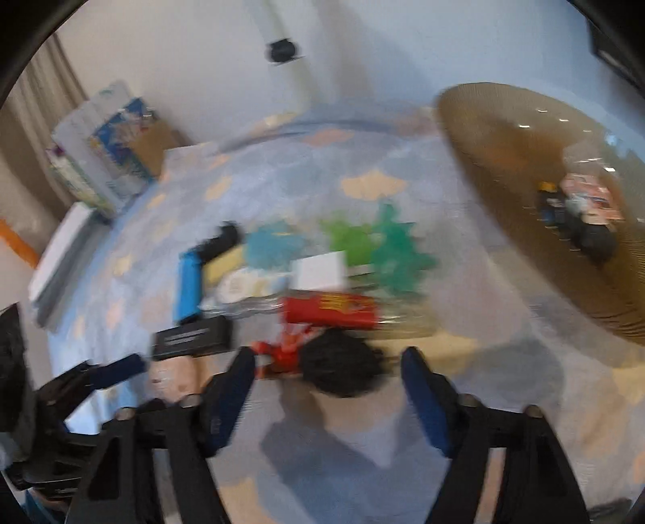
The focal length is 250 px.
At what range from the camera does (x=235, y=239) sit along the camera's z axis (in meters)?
0.191

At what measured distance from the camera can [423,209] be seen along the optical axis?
166 millimetres

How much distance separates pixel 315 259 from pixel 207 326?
86 millimetres

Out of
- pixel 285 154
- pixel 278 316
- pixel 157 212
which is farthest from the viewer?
pixel 157 212

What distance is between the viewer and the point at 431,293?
13.2 centimetres

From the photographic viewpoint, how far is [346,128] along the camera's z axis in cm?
22.9

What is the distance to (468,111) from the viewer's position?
5.38 inches

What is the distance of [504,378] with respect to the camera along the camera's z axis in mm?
93

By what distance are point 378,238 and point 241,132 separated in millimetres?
276

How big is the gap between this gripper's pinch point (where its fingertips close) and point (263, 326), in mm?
47

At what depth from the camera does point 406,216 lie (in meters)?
0.167

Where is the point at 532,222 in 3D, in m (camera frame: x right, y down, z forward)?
(0.074, -0.022, 0.063)

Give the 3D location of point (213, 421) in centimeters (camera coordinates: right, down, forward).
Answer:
(-3.4, 4.3, 6.3)

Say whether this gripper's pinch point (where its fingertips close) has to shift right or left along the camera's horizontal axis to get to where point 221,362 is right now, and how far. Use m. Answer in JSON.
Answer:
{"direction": "left", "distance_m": 0.068}

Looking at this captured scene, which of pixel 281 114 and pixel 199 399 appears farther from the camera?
pixel 281 114

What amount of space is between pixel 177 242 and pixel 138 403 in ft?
0.575

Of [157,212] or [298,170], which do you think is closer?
[298,170]

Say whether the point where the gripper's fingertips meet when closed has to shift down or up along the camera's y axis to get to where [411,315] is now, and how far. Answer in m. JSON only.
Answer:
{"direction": "up", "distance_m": 0.020}

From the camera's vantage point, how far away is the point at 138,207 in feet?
1.262

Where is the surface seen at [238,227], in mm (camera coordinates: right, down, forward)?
(-80, -53, 216)

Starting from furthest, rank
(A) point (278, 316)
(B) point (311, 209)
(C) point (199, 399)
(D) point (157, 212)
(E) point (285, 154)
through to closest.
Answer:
(D) point (157, 212)
(E) point (285, 154)
(B) point (311, 209)
(A) point (278, 316)
(C) point (199, 399)

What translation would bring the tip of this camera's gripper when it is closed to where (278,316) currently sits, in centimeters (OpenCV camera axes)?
(-3.0, -1.6, 2.5)

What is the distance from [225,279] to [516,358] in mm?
186

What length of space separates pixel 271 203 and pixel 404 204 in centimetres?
11.7

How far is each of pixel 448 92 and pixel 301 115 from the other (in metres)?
0.172

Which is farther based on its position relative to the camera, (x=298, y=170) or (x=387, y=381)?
(x=298, y=170)

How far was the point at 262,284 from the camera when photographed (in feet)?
0.497
